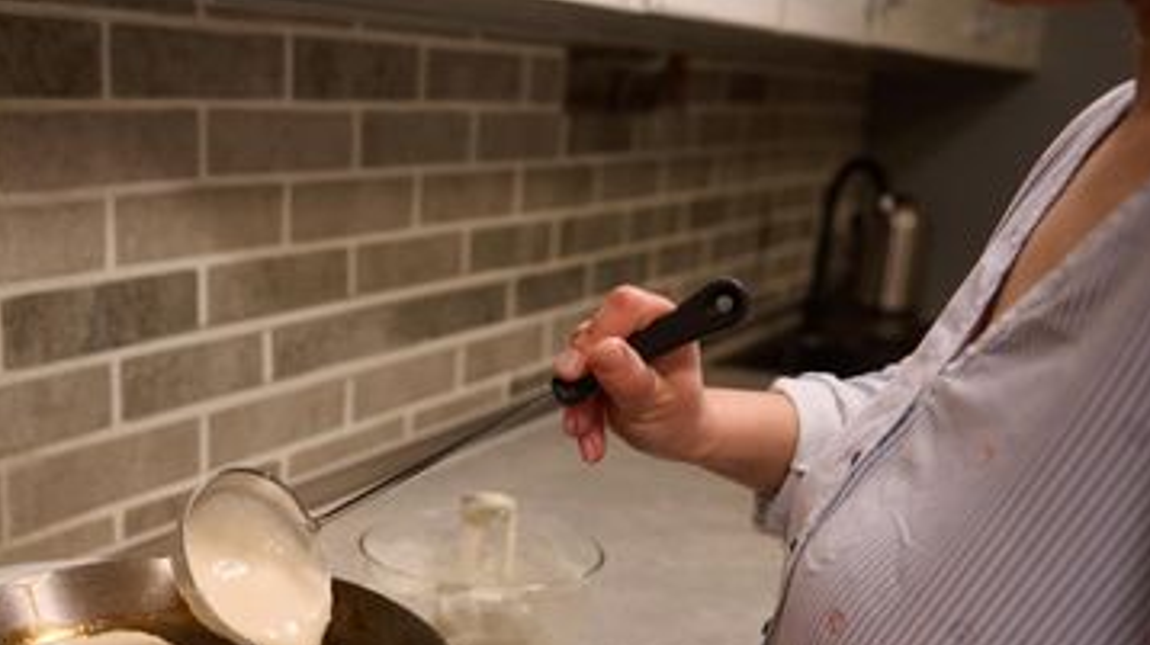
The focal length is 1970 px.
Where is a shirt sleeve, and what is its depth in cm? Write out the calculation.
Location: (814, 434)
Edge pixels: (762, 527), (846, 380)
Apparent size = √((846 - 762)² + (527 - 380)²) = 169 px
Physical size ≈ 9.2 cm
Depth = focal length × physical size / apparent size = 1970 × 9.2 / 169 = 107.2 cm
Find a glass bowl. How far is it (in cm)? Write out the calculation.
Location: (489, 585)
Edge pixels: (361, 543), (589, 614)
Apparent size = √((589 - 361)² + (614 - 543)²) = 239 px
Physical size ≈ 14.3 cm
Depth = focal length × physical size / apparent size = 1970 × 14.3 / 239 = 117.9 cm
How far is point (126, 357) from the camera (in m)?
1.248
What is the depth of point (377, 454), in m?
1.564
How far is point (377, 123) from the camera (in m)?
1.438
